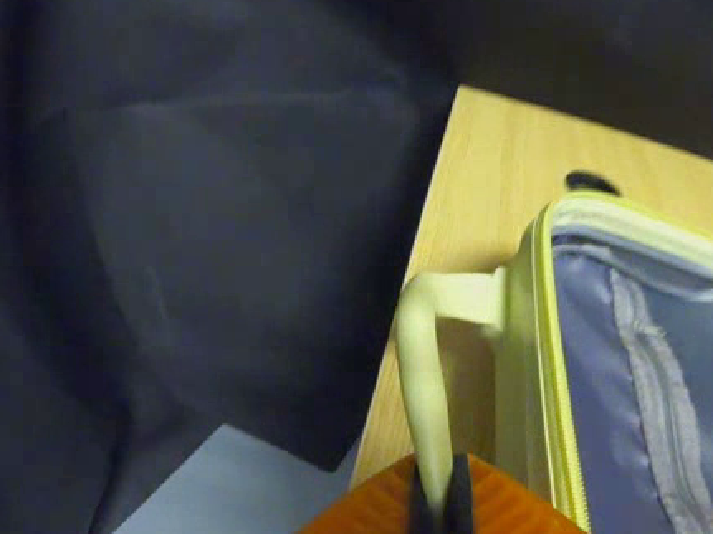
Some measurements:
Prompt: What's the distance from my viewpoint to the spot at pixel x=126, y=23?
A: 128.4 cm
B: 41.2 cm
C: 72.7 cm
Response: B

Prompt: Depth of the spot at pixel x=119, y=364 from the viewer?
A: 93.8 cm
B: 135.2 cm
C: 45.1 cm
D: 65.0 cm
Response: D

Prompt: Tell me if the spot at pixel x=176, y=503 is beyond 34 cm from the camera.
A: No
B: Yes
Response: B

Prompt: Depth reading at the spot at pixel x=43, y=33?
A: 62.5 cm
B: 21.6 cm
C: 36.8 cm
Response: C

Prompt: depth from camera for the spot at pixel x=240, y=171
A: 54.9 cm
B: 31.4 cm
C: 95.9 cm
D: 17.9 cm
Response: A

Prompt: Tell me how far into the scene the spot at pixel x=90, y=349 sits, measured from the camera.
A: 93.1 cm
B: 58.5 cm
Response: B

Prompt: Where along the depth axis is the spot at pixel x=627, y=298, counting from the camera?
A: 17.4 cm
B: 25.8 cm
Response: B

